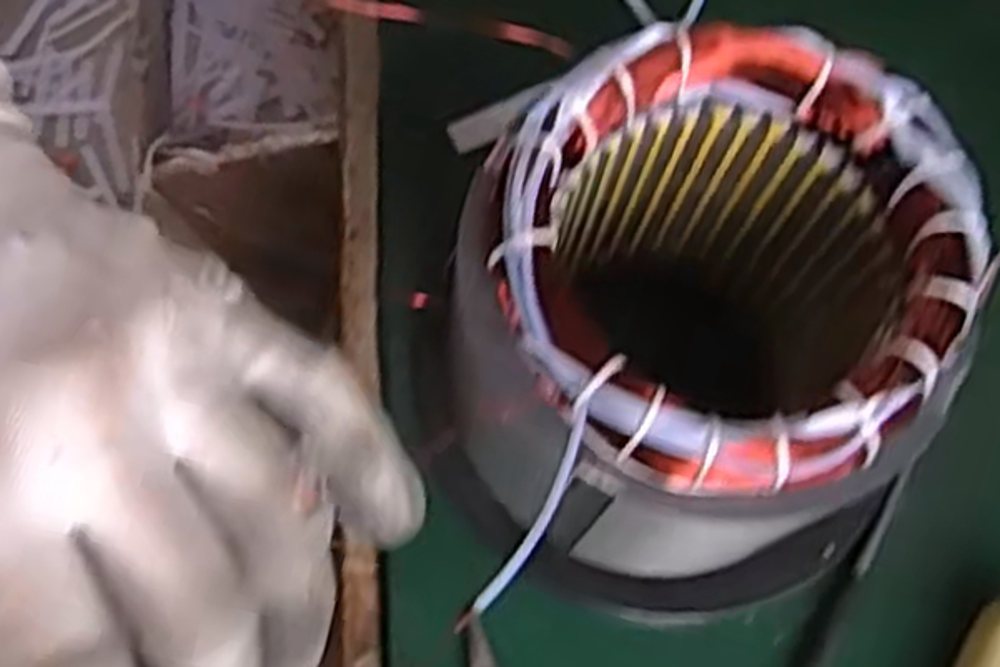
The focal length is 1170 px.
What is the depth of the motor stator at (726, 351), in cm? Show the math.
Opposite edges: (718, 20), (718, 610)
True span ≈ 20.5 cm
Span in the image = 610 - 20 = 590 px
Depth = focal length * true span / span in the image = 1170 * 20.5 / 590 = 40.7 cm
